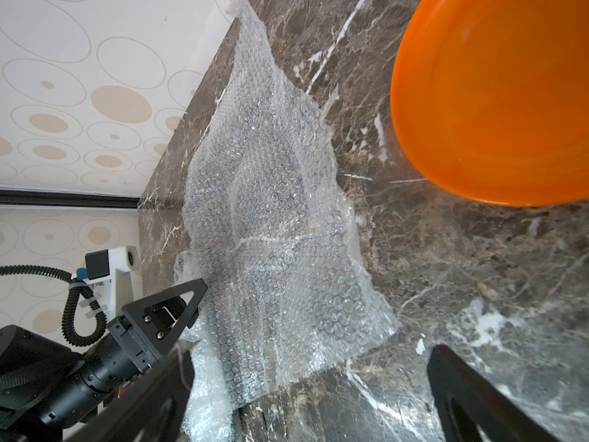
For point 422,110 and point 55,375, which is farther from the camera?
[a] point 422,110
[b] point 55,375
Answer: [b] point 55,375
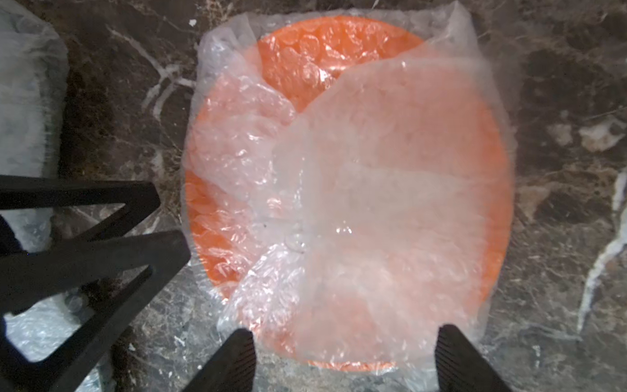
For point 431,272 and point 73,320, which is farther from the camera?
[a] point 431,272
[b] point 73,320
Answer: [b] point 73,320
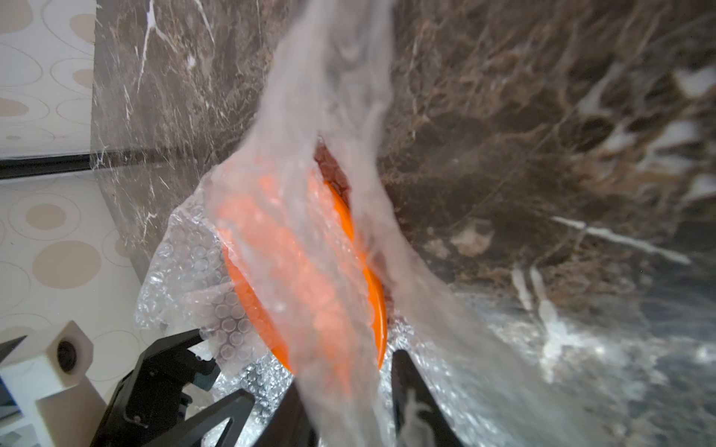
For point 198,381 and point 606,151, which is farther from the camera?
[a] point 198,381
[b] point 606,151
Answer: [a] point 198,381
